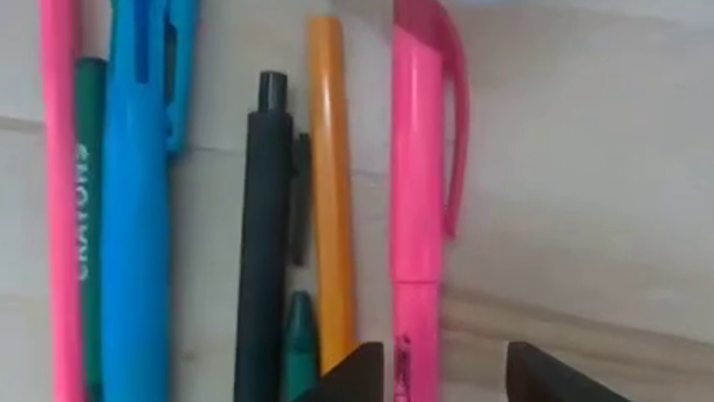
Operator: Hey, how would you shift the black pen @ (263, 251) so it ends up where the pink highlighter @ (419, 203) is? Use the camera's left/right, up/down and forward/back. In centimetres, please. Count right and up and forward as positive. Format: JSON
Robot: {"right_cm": 3.4, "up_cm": 1.0, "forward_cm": -0.7}
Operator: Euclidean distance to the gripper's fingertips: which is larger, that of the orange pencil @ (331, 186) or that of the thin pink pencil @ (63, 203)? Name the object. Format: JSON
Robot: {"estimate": "thin pink pencil"}
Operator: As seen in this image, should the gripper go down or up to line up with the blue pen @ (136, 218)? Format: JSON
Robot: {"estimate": "up"}
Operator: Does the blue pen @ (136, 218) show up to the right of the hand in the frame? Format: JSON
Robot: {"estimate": false}
